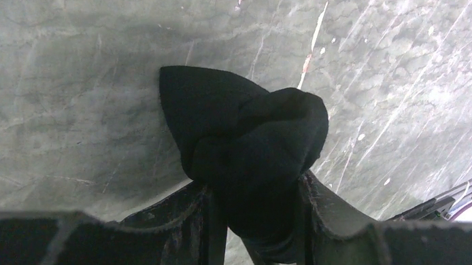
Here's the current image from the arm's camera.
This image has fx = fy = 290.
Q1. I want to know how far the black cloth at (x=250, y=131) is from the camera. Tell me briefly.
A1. The camera is 114 mm from the black cloth.

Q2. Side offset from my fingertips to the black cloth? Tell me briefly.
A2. For the black cloth: 3 mm left.

